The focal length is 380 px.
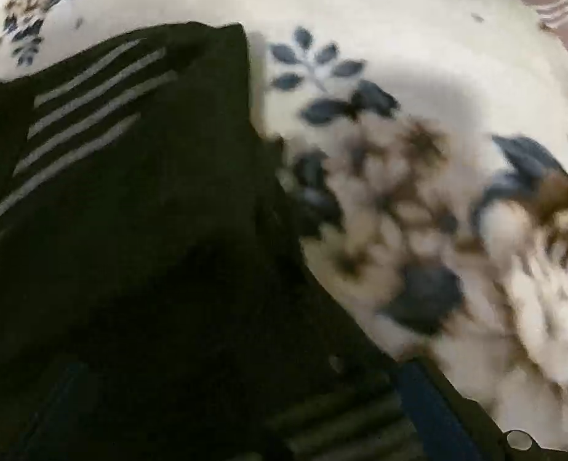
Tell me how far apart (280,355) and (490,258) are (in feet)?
0.514

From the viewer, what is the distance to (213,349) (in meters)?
0.229

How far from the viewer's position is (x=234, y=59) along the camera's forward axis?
0.796 feet

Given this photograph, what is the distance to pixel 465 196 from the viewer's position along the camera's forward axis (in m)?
0.244

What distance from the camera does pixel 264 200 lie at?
9.56 inches

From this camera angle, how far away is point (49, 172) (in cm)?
26.0

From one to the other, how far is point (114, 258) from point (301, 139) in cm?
15.1

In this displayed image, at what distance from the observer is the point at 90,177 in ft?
0.838

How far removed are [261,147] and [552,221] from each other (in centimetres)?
22.1

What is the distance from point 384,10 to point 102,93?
9.21 inches

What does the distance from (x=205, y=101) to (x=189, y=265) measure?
0.109 metres

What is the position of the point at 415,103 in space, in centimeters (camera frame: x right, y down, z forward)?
(9.5, -9.1, 25.4)

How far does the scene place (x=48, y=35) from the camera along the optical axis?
0.267 metres

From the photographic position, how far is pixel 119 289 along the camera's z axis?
0.235 metres

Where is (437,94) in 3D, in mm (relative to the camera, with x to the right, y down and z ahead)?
(114, -99, 253)

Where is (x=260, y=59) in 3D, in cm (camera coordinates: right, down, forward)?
(-1.5, -12.9, 26.8)

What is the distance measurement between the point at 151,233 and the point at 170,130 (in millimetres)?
72

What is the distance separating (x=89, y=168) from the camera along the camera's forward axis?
25.7 cm
